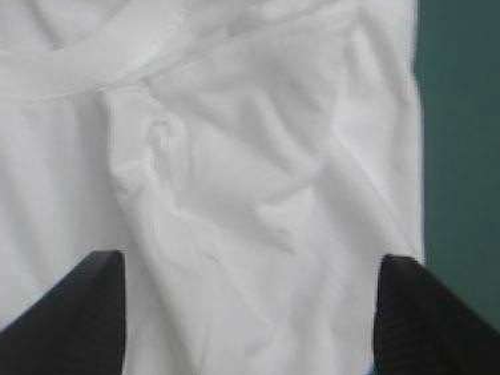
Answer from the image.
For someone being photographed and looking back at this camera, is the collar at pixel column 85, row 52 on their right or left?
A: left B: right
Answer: B
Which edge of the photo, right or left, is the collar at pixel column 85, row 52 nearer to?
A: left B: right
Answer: A
